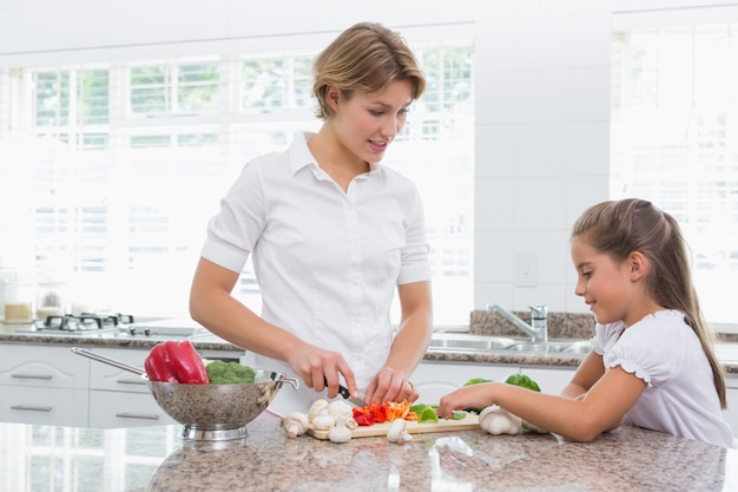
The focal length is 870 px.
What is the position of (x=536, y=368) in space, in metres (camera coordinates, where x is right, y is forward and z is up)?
(0.56, 2.90, -0.41)

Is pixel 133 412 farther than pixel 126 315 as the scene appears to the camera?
No

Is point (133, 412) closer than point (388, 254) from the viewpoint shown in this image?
No

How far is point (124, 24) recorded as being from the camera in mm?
4020

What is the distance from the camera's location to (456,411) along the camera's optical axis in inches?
61.4

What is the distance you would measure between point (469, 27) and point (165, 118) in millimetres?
1468

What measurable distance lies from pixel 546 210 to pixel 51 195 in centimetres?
237

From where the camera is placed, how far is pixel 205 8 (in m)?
3.90

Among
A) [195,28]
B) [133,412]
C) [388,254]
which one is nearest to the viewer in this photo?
[388,254]

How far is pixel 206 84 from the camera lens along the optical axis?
4016mm

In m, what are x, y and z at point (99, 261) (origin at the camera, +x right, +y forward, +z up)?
(-1.29, 4.18, -0.07)

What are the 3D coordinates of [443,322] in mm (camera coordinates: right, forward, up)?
(319, 3732, -327)

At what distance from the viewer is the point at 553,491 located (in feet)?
3.75

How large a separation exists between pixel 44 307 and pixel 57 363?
611 millimetres

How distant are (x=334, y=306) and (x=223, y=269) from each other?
0.24 meters

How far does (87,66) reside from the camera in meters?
4.19

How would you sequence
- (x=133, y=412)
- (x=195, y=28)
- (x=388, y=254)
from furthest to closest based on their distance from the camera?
(x=195, y=28) > (x=133, y=412) > (x=388, y=254)

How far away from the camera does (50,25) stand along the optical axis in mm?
4129

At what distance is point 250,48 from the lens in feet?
12.7

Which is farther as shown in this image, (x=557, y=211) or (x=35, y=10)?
(x=35, y=10)

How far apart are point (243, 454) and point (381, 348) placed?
1.86 ft

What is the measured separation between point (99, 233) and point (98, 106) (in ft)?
1.98

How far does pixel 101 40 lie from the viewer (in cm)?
406
